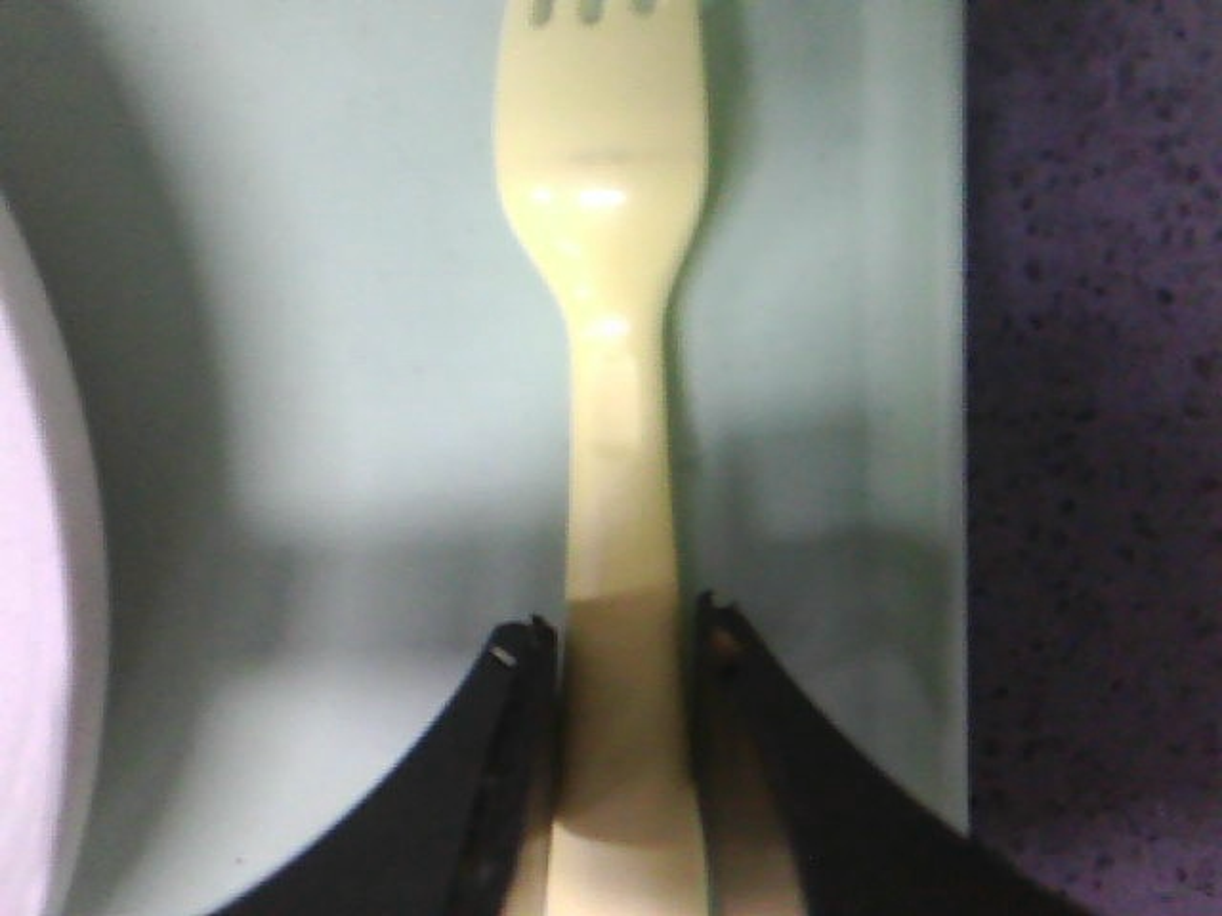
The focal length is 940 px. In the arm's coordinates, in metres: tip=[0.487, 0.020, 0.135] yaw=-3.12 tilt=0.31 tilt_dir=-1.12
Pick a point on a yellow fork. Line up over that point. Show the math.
Yellow fork: pixel (600, 84)
Spot straight below the gripper: (629, 693)
Gap right in the image ≈ -0.001 m
Gap up in the image ≈ 0.074 m
Image right, in the arm's axes = (cos(yaw), sin(yaw)) = (cos(-3.12), sin(-3.12)) = (-1.000, -0.022)
Image up, in the arm's axes = (-sin(yaw), cos(yaw)) = (0.022, -1.000)
Move = gap right · image right + gap up · image up = -0.001 · (-1.000, -0.022) + 0.074 · (0.022, -1.000) = (0.003, -0.074) m
New position = tip + move = (0.487, 0.020) + (0.003, -0.074) = (0.490, -0.054) m
Length of the move = √(0.003² + (-0.074)²) = 0.074 m
Lined up before moving (within 0.02 m)? 0.074 ≥ 0.02, so no
